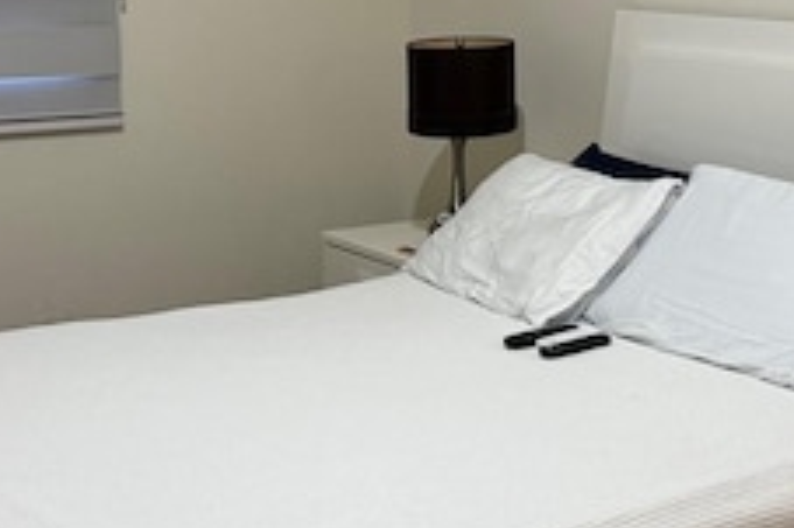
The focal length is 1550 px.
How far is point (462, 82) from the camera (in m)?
3.818
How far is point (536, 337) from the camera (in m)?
2.854
